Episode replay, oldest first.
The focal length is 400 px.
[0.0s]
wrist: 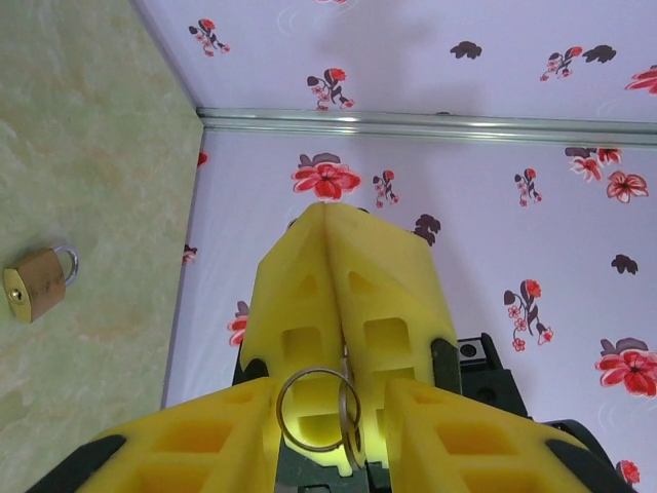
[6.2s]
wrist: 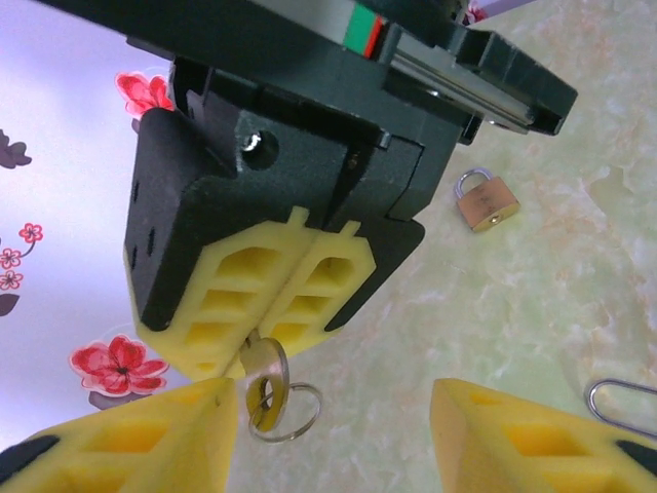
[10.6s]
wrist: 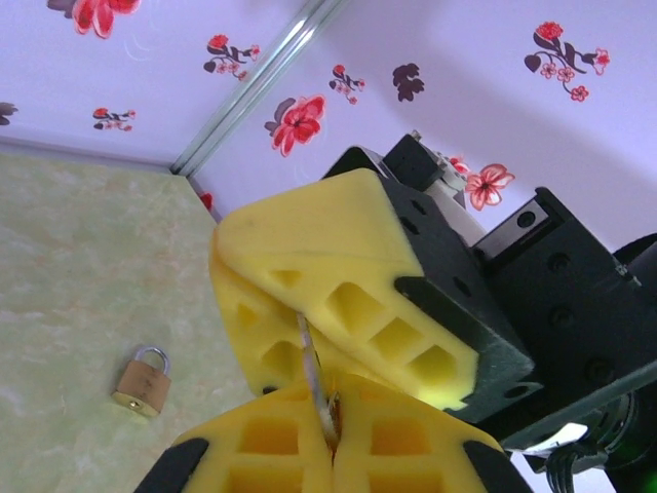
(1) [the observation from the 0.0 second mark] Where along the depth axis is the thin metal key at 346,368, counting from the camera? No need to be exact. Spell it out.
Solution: ninety-two millimetres
